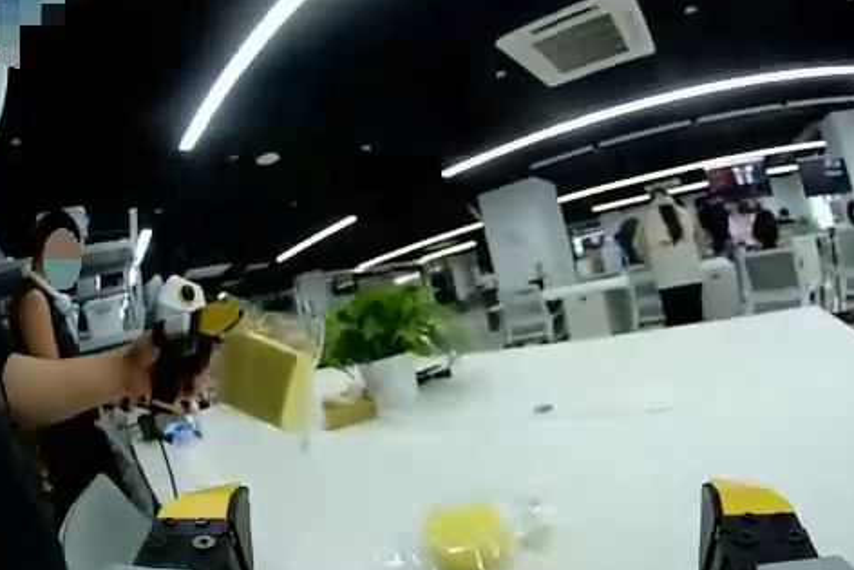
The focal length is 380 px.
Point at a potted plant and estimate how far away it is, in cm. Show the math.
Position in the image: (388, 328)
Edge pixels: (359, 371), (423, 286)
Apparent size = √((423 - 359)² + (371 - 286)²) = 106 px
Actual size ≈ 27.9 cm
Distance = focal length × actual size / apparent size = 380 × 27.9 / 106 = 100.0 cm
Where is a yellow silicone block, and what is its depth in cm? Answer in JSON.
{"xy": [263, 375], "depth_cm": 28.0}
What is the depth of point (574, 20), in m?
1.750
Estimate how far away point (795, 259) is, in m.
1.723
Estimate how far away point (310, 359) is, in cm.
30.5
